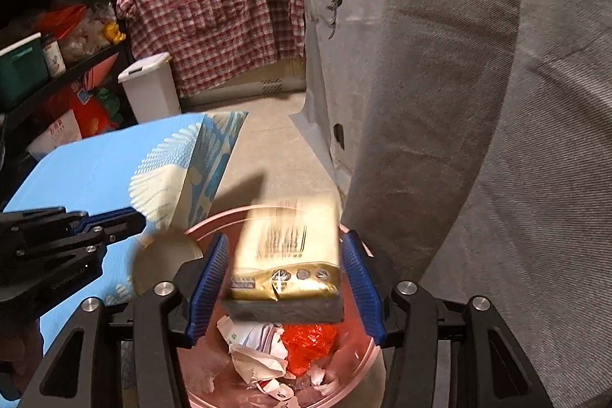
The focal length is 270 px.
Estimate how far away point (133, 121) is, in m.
1.07
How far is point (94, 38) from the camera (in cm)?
82.4
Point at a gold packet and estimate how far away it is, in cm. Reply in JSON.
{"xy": [285, 277], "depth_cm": 10.3}
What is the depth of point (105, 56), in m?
0.81
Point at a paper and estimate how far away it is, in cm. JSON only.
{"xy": [254, 366], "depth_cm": 29.8}
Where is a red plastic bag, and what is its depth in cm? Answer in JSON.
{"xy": [307, 343], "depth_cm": 31.9}
